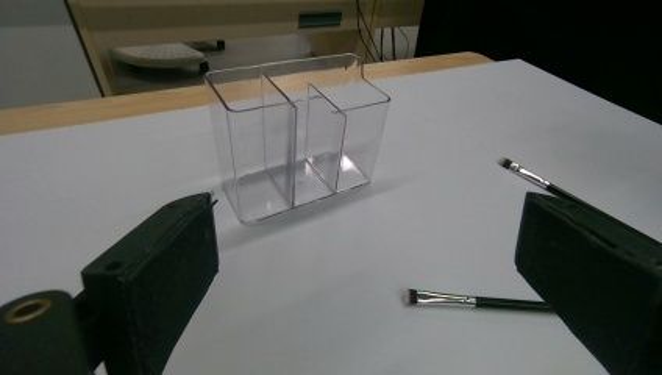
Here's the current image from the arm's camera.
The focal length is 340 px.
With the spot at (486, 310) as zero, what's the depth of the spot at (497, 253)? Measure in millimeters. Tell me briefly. by 39 millimeters
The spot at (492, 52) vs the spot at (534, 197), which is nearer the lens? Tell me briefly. Closer: the spot at (534, 197)
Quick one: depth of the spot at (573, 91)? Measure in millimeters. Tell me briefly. Looks like 543 millimeters.
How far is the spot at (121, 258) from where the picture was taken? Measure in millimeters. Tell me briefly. I'd estimate 62 millimeters.
